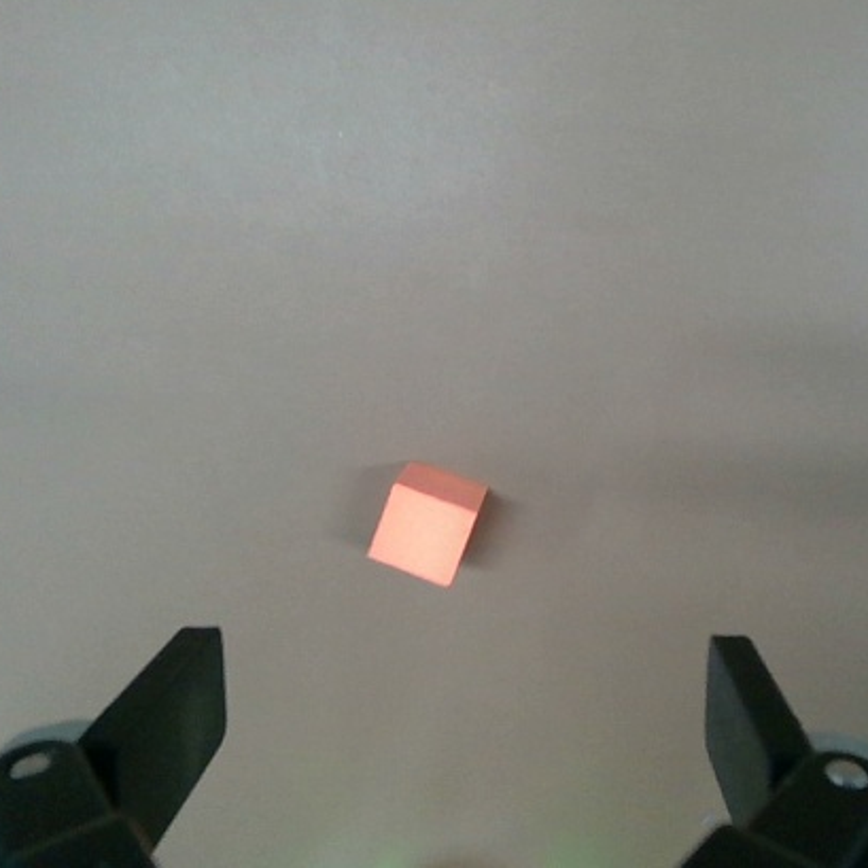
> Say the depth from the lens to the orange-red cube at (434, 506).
0.576 m.
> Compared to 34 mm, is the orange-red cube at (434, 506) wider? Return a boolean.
True
